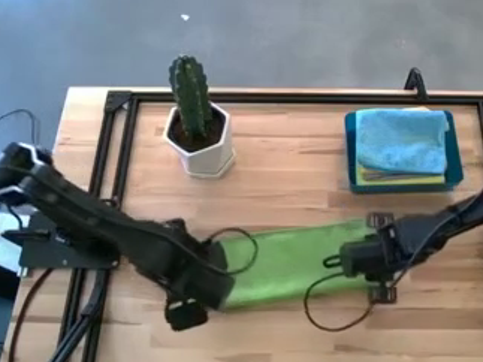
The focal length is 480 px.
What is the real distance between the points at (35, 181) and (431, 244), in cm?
58.4
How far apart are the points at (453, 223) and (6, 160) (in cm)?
66.2
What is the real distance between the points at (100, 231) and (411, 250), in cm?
46.8
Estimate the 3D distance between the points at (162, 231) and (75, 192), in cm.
12.6
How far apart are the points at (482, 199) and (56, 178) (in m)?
0.602
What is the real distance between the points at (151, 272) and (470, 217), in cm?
46.5
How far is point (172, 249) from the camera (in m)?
0.647
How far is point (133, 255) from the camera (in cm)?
63.5
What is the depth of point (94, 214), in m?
0.639
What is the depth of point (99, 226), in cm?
63.7
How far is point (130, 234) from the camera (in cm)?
64.5
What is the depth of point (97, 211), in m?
0.641
